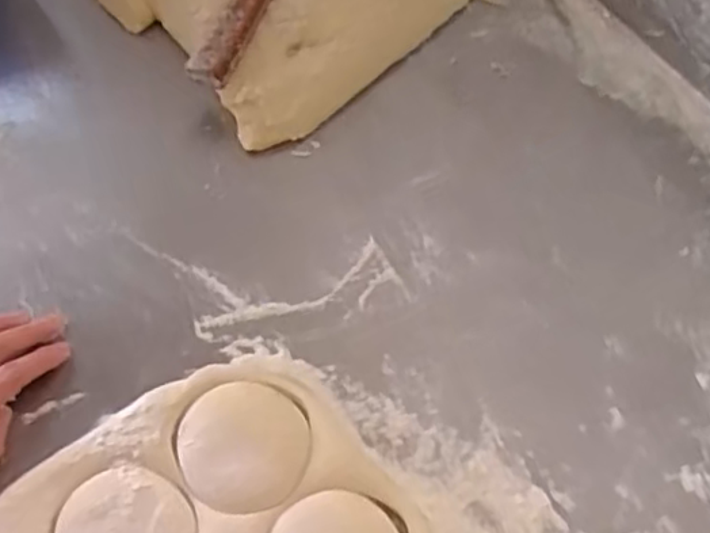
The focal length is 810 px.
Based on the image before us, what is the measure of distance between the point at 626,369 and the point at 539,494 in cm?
10.6

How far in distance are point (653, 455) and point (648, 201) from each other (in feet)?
0.626

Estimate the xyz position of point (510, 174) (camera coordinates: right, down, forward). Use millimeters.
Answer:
(117, -71, 618)

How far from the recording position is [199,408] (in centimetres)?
50.3

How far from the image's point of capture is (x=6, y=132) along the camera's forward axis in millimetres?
601

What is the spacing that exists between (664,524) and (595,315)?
0.135m

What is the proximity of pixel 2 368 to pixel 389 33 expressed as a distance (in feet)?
1.254

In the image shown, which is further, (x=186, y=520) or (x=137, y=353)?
(x=137, y=353)

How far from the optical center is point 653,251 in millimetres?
603

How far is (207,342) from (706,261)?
36.2cm

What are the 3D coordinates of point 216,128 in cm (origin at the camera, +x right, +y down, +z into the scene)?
(-11.2, -11.1, 63.6)

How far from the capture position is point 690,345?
571mm

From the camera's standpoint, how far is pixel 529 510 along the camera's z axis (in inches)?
20.31

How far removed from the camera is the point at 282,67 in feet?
2.016

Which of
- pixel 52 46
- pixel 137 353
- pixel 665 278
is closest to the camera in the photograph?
pixel 137 353

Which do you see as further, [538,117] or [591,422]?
[538,117]

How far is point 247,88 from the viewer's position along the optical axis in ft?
1.970

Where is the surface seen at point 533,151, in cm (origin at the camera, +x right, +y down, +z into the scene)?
(13.8, -9.0, 63.0)

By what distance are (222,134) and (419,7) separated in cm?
19.2

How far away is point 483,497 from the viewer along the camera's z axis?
1.693 feet

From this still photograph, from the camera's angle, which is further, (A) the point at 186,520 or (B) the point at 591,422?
(B) the point at 591,422

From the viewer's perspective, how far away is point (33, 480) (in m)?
0.484

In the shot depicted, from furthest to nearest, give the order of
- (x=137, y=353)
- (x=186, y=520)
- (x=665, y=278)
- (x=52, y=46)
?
1. (x=52, y=46)
2. (x=665, y=278)
3. (x=137, y=353)
4. (x=186, y=520)
